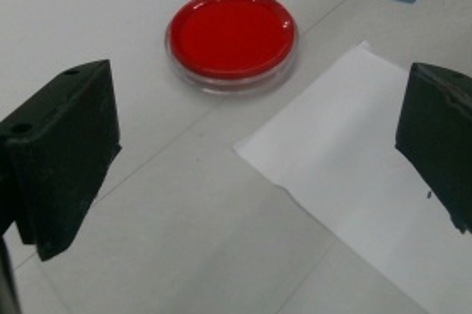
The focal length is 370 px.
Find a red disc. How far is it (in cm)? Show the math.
Position in the image: (233, 28)
Opposite edges: (168, 34), (294, 34)
Span in the image = 294 - 168 = 126 px
True span: about 7.5 cm
Depth = focal length * true span / span in the image = 370 * 7.5 / 126 = 22.0 cm
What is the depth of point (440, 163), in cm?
7.2
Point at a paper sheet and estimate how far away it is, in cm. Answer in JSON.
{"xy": [323, 151], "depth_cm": 18.8}
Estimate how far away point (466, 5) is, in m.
0.251
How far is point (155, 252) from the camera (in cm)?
16.2
